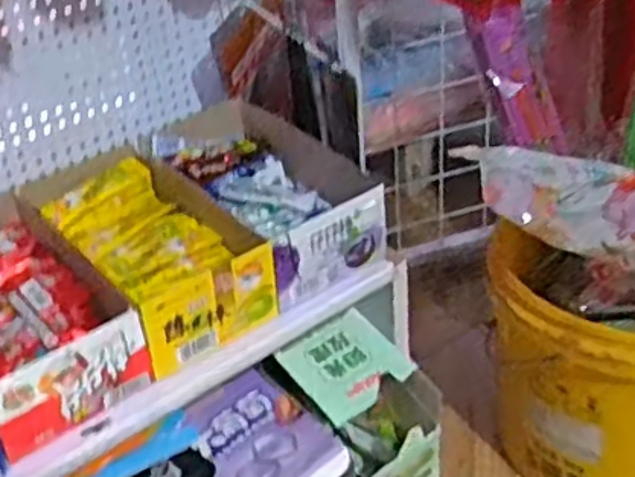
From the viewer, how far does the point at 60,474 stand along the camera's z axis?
0.629m

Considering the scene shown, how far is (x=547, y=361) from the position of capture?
789mm

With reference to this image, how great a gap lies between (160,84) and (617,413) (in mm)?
536

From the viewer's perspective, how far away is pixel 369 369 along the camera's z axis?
80.0 cm

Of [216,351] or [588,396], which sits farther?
[588,396]

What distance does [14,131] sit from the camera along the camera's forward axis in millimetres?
797

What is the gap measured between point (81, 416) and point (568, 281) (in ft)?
1.592

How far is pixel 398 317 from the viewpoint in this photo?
2.610ft

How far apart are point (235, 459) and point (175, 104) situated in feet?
1.220

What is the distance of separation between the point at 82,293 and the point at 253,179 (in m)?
0.217

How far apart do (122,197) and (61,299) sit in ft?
0.483

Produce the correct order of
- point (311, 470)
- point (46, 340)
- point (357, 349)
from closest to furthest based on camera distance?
1. point (46, 340)
2. point (311, 470)
3. point (357, 349)

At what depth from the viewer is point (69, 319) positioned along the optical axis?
2.193 ft

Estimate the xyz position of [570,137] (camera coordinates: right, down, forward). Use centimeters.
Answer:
(25.8, -10.3, 89.2)

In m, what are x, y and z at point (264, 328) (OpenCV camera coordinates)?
(-0.044, 0.074, 0.719)

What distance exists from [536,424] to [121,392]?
422 millimetres

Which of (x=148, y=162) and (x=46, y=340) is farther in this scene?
(x=148, y=162)

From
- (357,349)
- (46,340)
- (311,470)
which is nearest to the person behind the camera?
(46,340)

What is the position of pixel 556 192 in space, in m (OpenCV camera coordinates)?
(0.215, -0.042, 0.791)

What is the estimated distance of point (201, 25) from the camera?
870mm

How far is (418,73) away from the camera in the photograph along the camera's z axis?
1225 millimetres

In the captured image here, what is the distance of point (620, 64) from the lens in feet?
2.953

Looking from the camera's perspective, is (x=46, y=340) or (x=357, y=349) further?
(x=357, y=349)
